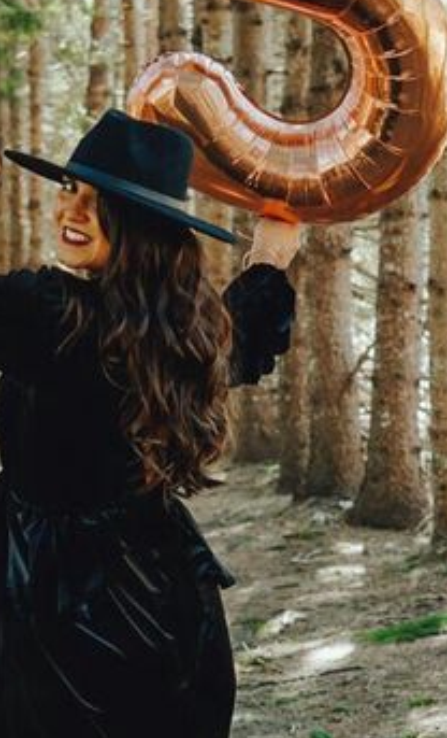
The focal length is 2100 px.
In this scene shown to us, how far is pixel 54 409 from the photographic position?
4.17 metres

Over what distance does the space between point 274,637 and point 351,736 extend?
2.24 metres

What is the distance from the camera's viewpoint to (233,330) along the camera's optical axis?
4538mm

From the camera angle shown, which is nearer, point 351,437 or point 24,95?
point 351,437

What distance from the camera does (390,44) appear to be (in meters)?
4.88

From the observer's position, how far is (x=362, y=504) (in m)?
13.6

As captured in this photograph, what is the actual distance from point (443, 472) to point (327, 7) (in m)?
7.41

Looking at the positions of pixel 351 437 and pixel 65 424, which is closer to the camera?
pixel 65 424

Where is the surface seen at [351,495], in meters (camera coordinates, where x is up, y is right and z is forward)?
(-0.88, 0.88, 14.59)

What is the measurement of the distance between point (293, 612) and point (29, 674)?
7.57 metres

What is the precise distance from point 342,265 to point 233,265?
10.6ft

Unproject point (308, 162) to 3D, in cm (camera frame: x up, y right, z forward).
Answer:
(48, 20, 490)

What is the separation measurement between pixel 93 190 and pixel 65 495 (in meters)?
0.61

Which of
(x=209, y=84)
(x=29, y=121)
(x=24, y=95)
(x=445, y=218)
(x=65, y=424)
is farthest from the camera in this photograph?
(x=24, y=95)

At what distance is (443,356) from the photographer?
478 inches

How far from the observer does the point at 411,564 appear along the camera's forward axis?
12.1 metres

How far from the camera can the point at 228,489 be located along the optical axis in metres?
16.8

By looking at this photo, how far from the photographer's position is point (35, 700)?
163 inches

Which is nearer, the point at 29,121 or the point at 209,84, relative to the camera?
the point at 209,84

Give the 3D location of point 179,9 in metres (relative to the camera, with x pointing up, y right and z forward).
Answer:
(3.06, -0.38, 18.08)

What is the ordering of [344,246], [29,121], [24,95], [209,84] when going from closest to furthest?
[209,84] → [344,246] → [29,121] → [24,95]

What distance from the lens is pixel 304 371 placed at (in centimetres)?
1550

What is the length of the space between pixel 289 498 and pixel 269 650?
4.50 metres
